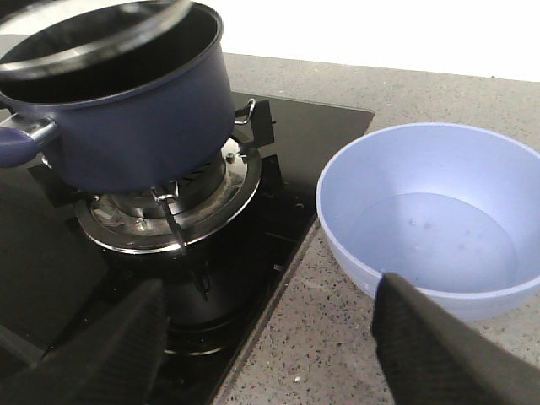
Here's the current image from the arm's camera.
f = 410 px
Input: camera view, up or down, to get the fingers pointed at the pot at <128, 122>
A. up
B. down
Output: A
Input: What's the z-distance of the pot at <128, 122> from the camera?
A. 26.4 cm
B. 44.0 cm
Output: A
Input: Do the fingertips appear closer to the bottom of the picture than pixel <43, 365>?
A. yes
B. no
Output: B
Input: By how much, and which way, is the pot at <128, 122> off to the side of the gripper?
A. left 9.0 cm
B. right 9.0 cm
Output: A
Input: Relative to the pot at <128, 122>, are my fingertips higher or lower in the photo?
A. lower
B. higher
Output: A
